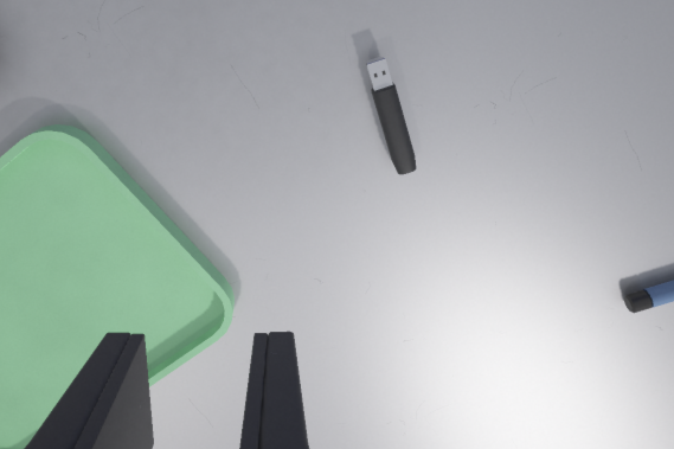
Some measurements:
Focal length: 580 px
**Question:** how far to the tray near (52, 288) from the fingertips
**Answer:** Roughly 20 cm

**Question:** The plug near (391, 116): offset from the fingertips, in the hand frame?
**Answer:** Right 6 cm, up 2 cm, forward 15 cm

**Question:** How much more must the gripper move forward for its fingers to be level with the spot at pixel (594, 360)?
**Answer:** Roughly 17 cm

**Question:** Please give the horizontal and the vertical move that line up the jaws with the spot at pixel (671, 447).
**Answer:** Right 23 cm, down 17 cm

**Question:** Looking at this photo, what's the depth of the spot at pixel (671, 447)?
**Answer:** Roughly 33 cm

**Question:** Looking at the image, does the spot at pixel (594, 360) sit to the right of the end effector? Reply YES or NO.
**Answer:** YES

